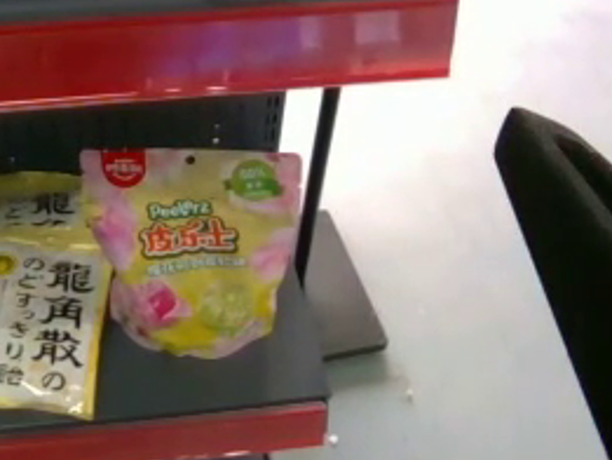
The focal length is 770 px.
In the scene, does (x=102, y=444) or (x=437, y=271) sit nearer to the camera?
(x=102, y=444)

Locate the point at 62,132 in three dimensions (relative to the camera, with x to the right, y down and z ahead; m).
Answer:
(-0.255, -0.101, 0.790)

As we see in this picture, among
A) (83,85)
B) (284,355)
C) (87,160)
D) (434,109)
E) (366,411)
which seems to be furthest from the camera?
(434,109)

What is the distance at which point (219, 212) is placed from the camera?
62.5 cm

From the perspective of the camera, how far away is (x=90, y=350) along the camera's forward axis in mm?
688

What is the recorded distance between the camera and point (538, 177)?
0.13 meters

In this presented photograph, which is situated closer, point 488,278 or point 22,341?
point 22,341

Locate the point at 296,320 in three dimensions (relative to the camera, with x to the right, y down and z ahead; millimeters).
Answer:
(-11, 86, 772)

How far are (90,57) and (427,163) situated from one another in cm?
140.4

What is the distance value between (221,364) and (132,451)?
0.11m

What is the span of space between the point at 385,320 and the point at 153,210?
868 millimetres

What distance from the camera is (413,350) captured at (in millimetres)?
1407

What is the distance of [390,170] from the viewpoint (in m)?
1.67

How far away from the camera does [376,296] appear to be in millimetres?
1462

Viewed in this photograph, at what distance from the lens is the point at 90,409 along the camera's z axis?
0.67 meters

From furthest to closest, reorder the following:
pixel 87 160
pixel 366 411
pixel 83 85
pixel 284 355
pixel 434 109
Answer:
pixel 434 109 > pixel 366 411 > pixel 284 355 > pixel 87 160 > pixel 83 85

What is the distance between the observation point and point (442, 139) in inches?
69.21

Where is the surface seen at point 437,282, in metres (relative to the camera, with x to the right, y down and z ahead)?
(0.230, 0.093, 1.511)

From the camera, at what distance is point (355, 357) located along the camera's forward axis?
1.37 m

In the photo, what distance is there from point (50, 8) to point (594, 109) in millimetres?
1749

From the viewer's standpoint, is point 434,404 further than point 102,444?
Yes

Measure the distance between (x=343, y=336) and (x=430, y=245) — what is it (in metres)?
0.30

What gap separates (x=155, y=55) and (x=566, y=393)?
3.953ft
